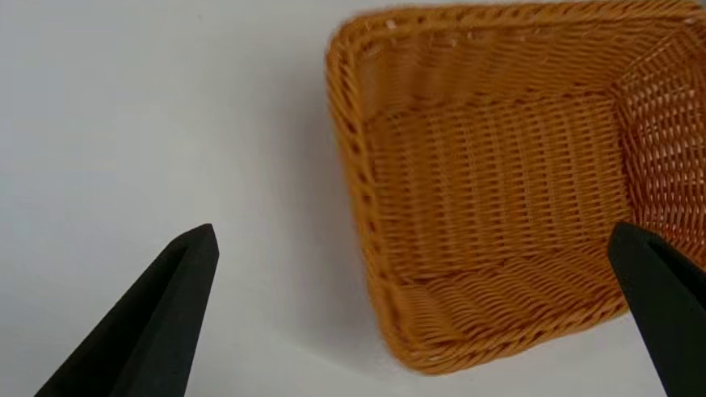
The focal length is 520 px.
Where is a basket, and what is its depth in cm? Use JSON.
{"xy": [538, 123], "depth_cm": 39.2}
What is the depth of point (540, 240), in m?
0.389
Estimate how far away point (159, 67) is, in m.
0.319
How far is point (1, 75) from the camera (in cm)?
29.0
